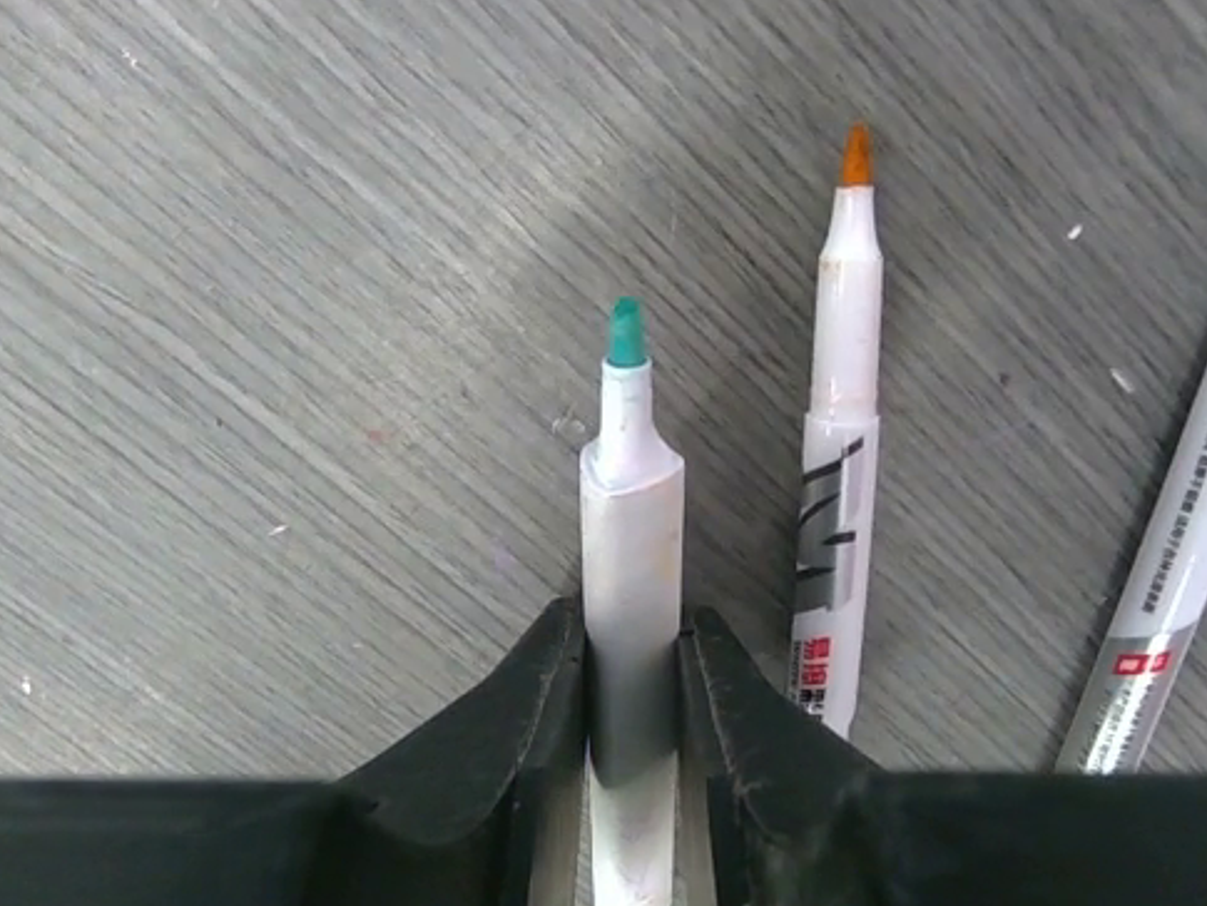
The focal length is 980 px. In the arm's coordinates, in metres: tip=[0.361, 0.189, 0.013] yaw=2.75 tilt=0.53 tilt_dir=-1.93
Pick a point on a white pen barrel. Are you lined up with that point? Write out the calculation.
White pen barrel: at (630, 518)
Spot straight below the gripper: (631, 623)
Offset right in the image ≈ 0.001 m
Offset up in the image ≈ 0.026 m
Image right, in the arm's axes = (cos(yaw), sin(yaw)) = (cos(2.75), sin(2.75)) = (-0.924, 0.382)
Image up, in the arm's axes = (-sin(yaw), cos(yaw)) = (-0.382, -0.924)
Move = offset right × image right + offset up × image up = 0.001 × (-0.924, 0.382) + 0.026 × (-0.382, -0.924) = (-0.011, -0.024) m
Target = tip + move = (0.361, 0.189) + (-0.011, -0.024) = (0.350, 0.165) m
Length of the move = √((-0.011)² + (-0.024)²) = 0.026 m
Lined up (within 0.02 m)? 0.026 ≥ 0.02, so no
